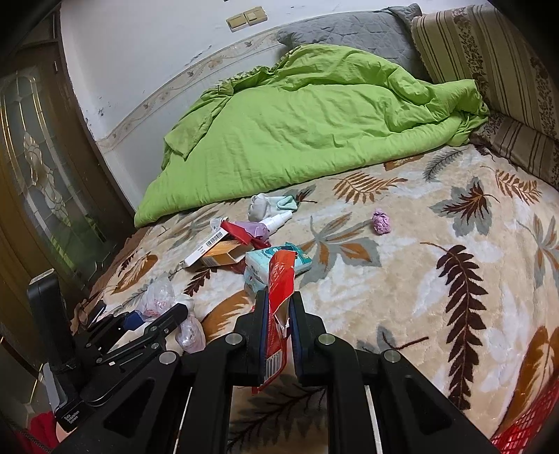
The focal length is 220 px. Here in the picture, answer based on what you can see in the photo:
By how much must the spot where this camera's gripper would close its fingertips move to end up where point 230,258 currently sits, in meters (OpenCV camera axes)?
(-0.067, -0.011, 0.179)

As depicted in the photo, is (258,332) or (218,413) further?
(258,332)

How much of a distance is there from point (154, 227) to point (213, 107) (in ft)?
1.538

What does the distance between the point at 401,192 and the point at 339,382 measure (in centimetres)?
37.4

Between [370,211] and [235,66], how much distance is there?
859 millimetres

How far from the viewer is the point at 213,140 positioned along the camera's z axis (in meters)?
0.598

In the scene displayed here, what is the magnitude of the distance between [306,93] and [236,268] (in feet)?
1.961

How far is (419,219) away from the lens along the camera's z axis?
268mm

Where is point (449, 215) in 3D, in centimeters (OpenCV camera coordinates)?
(26.2, -3.9, 24.4)

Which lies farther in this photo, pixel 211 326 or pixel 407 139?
pixel 407 139

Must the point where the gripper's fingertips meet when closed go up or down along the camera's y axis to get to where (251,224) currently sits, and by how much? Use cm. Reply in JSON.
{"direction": "up", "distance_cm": 6.3}

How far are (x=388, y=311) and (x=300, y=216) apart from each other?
250 millimetres

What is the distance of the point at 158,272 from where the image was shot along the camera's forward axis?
1.395 ft

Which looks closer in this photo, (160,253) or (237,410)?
(237,410)

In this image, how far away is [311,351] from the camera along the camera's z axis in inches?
2.86

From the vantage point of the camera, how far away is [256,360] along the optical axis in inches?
2.74

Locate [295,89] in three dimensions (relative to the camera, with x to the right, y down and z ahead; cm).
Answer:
(6.9, -54.1, 62.4)

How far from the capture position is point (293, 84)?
0.619 m

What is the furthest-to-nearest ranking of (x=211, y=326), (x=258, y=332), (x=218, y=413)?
(x=211, y=326) > (x=258, y=332) > (x=218, y=413)

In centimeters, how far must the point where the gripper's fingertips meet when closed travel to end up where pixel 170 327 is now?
11.5

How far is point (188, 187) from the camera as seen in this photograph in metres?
0.609

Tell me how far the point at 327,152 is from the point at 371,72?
365mm

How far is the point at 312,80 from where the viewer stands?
0.579 m

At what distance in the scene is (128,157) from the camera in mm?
950

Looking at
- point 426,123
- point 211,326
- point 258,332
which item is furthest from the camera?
point 426,123

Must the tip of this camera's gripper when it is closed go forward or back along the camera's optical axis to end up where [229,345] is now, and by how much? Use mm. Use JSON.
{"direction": "back", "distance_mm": 56}

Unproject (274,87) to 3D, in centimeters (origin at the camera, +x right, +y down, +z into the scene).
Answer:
(-0.4, -59.3, 67.1)
